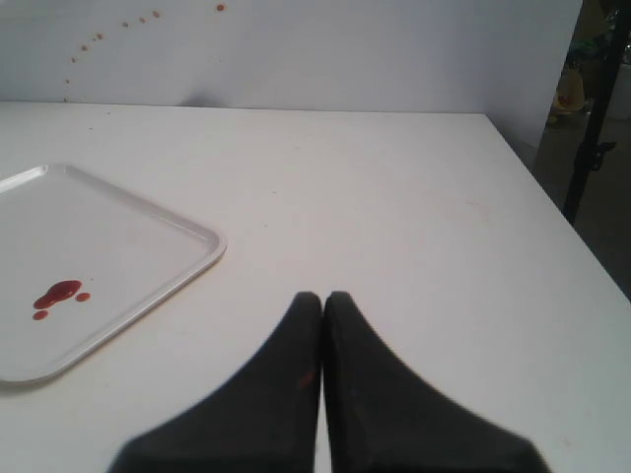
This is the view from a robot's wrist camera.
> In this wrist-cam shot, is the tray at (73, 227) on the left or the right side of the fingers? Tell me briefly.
The tray? left.
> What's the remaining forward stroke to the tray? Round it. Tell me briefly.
31 centimeters or so.
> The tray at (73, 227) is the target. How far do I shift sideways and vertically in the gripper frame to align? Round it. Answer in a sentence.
The gripper should go 22 centimeters left and 9 centimeters down.
